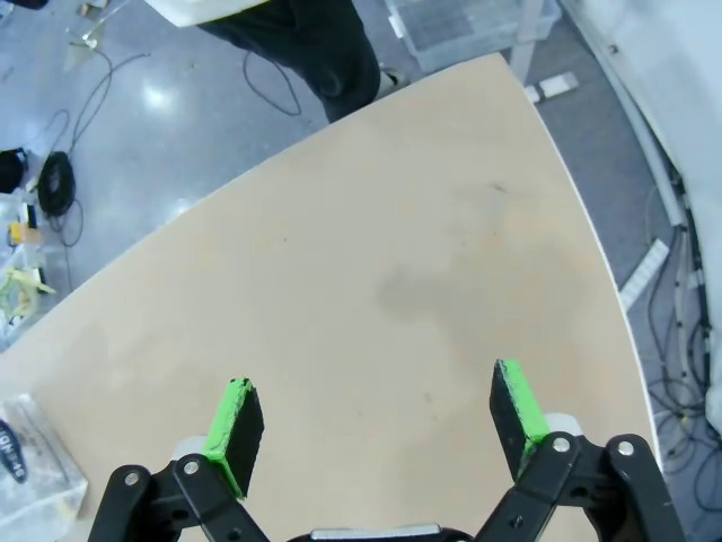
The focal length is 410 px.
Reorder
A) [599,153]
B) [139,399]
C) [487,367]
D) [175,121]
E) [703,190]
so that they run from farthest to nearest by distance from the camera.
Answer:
1. [175,121]
2. [599,153]
3. [703,190]
4. [139,399]
5. [487,367]

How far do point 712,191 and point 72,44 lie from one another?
3.58 metres

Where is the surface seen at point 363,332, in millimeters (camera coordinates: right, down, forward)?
(-3, 55, 416)

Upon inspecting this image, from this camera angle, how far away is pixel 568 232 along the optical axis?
36.1cm

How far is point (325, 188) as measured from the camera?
0.43 meters

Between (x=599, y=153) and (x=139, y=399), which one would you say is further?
(x=599, y=153)

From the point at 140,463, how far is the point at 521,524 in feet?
2.00

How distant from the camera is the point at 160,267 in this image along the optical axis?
49.4 centimetres

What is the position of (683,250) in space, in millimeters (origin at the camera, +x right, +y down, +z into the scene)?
(1115, -102, 1136)

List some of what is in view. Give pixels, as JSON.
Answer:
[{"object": "clear box", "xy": [34, 463]}]

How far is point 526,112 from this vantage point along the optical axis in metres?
0.38

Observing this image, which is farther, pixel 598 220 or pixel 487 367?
pixel 598 220

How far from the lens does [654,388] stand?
1.15m

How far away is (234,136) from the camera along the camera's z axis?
1.51 m

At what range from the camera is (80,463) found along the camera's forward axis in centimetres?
54.4

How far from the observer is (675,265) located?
1.15m

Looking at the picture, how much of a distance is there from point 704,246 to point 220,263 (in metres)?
1.45

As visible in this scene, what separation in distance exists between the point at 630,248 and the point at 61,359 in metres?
1.58
